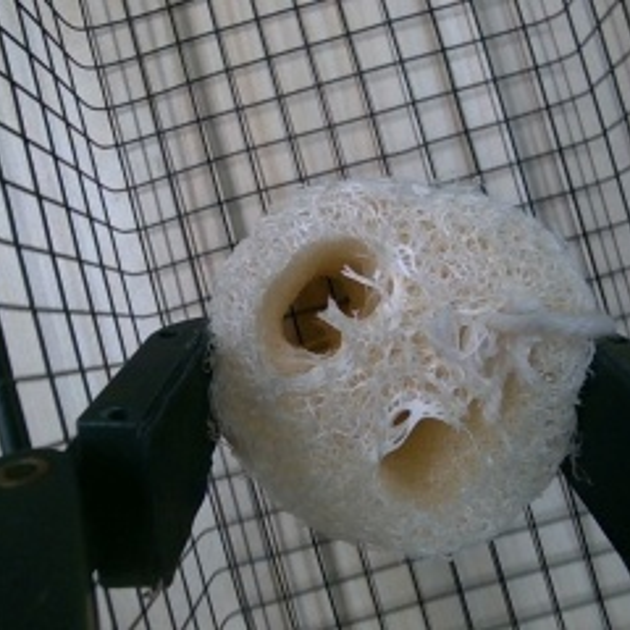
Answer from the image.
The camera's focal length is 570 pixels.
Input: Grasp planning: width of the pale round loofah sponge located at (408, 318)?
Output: 5.7 centimetres.
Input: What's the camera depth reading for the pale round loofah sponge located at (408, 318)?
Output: 7.5 centimetres.
